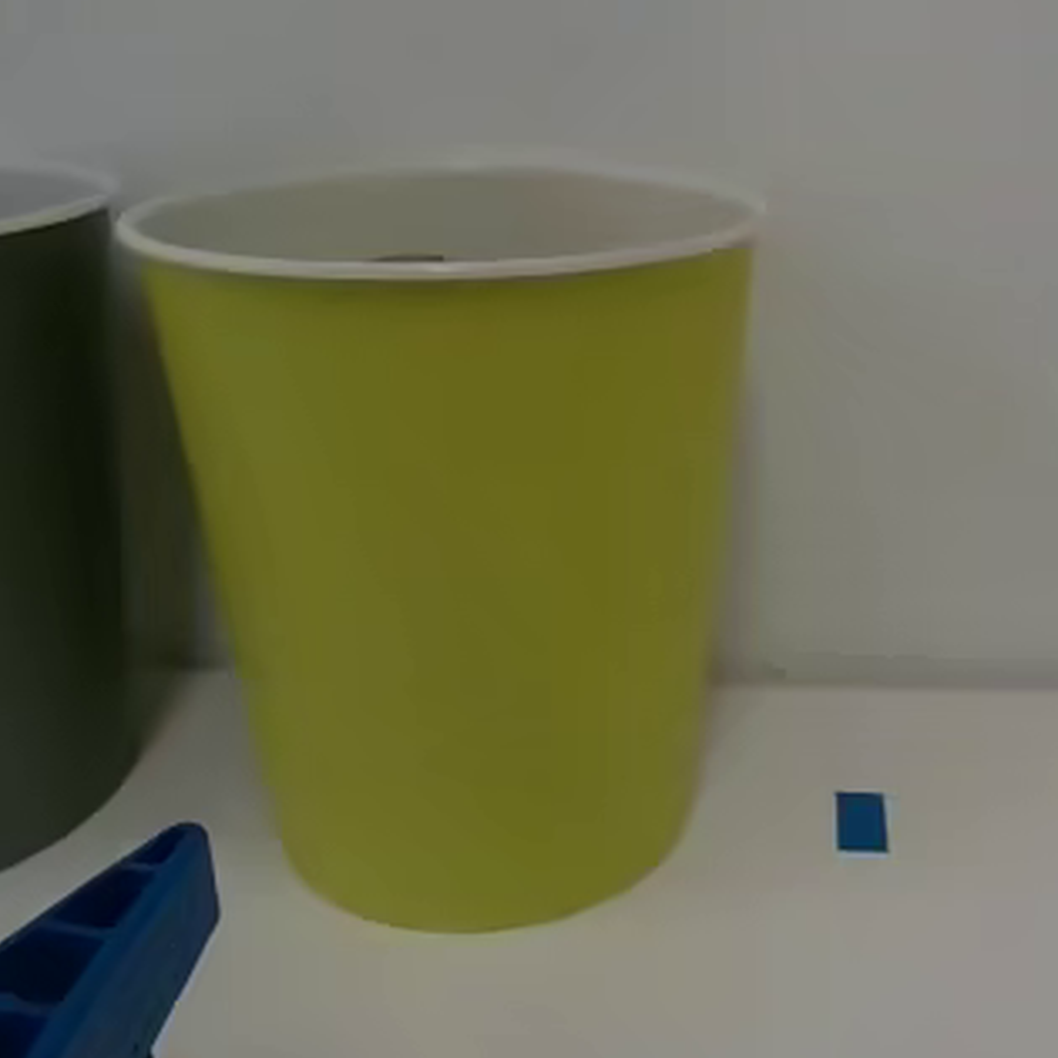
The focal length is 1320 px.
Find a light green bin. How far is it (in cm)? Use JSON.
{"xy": [461, 565], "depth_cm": 37.6}
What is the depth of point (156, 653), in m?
0.603
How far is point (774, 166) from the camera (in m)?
0.502
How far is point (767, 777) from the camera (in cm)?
53.8
